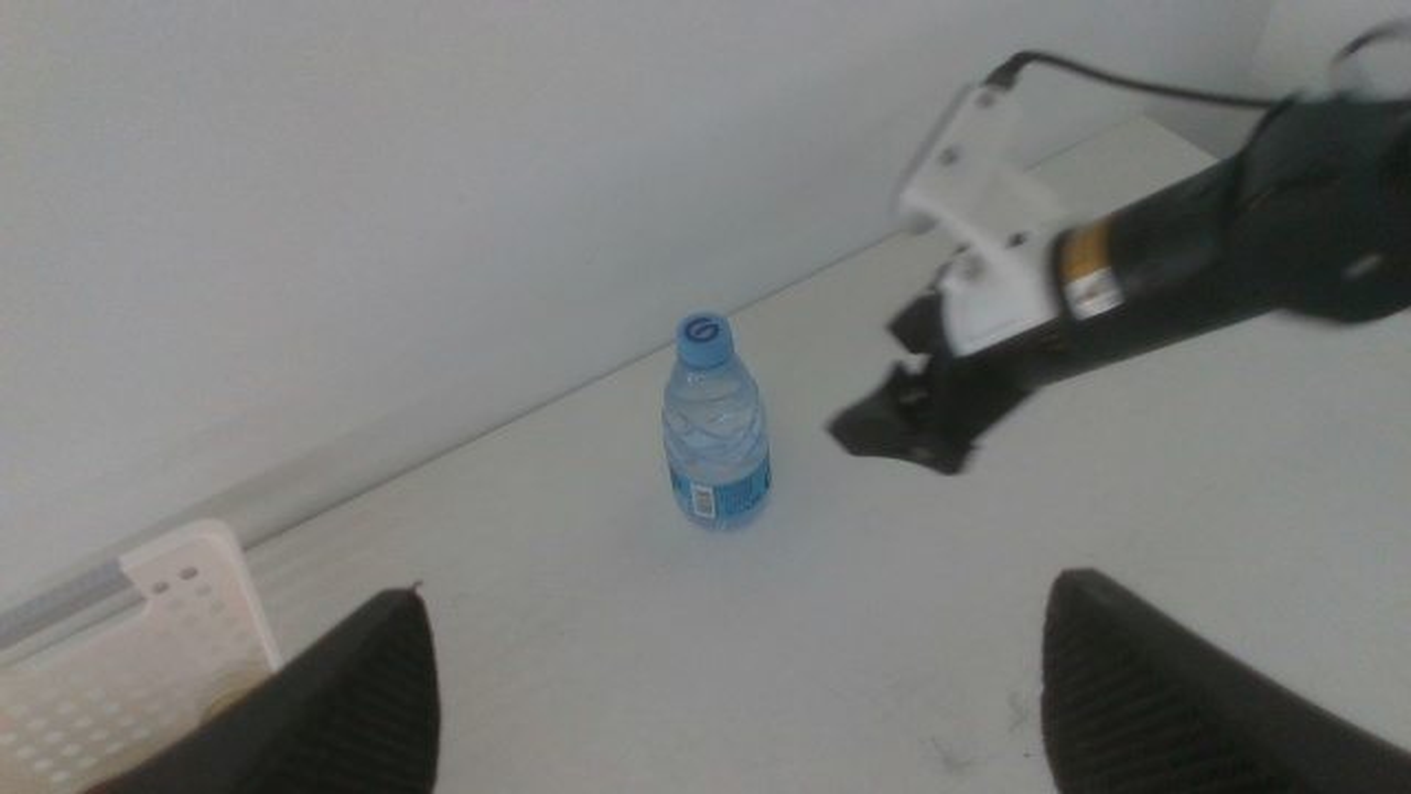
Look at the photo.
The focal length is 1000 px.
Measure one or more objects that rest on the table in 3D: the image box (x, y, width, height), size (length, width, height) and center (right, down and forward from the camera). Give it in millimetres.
1. clear plastic water bottle: [661, 313, 111, 216]; [59, 44, 167]; [7, 26, 600] mm

